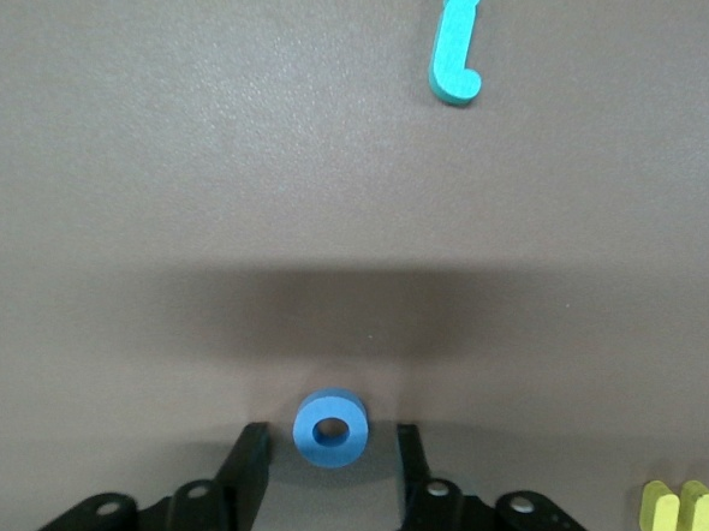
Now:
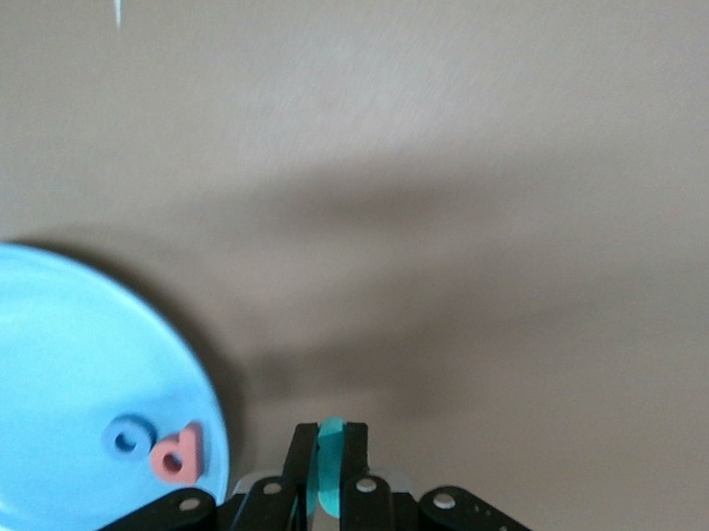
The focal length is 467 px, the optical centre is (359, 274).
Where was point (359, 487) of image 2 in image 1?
on the gripper
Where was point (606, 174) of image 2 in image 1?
out of view
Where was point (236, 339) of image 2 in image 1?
out of view
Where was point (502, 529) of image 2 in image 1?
on the gripper
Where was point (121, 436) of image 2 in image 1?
out of view
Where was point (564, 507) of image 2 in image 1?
out of view
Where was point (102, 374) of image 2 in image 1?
out of view
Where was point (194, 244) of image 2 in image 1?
out of view
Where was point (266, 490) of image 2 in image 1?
on the gripper
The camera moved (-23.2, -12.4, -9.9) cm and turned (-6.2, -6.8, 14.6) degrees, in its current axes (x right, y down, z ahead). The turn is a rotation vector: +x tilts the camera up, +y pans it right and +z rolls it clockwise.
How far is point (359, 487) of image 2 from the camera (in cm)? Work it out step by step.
Match in image 1: it moves with the camera, so can't triangulate
Depth ≈ 11.6 cm
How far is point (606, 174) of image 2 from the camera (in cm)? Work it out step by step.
Match in image 1: out of view, so can't triangulate
Depth ≈ 20.9 cm
